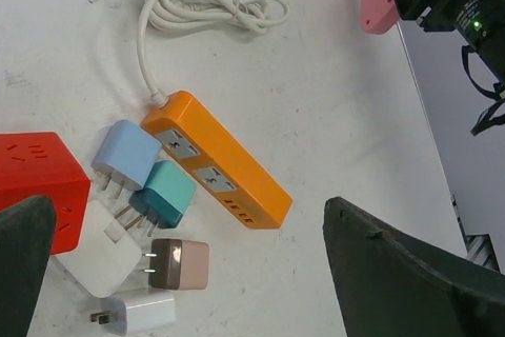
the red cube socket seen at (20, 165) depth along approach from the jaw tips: 3.2 inches.
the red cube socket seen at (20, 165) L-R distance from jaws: 4.1 inches left.
